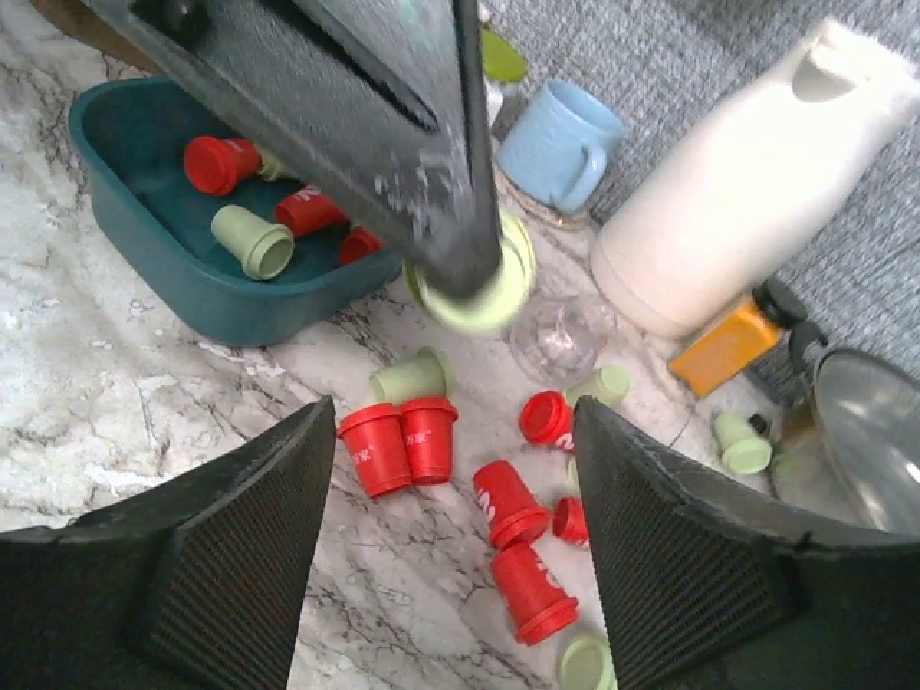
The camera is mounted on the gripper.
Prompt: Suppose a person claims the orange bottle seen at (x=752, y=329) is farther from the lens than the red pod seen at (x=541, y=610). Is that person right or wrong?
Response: right

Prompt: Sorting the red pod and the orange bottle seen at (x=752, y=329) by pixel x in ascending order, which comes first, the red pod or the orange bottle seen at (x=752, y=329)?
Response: the red pod

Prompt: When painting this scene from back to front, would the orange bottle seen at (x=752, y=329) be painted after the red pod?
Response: no

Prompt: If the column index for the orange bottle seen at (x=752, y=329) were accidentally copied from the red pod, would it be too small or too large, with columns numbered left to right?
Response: too small

